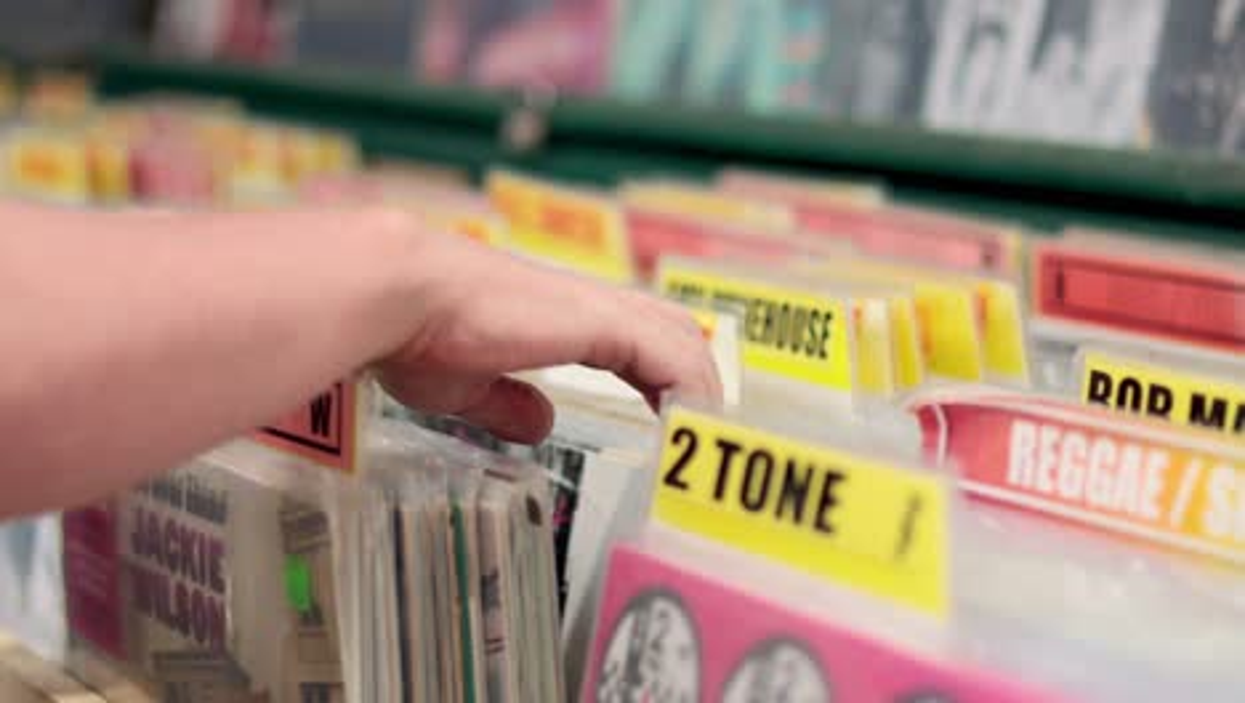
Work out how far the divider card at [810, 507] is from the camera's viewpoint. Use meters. 1.06
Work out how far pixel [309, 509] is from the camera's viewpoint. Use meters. 1.22
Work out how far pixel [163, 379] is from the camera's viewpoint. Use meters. 0.97
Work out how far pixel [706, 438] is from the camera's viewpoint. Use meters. 1.11
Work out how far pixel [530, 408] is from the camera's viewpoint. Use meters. 1.26
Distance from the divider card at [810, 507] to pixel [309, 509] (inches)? 12
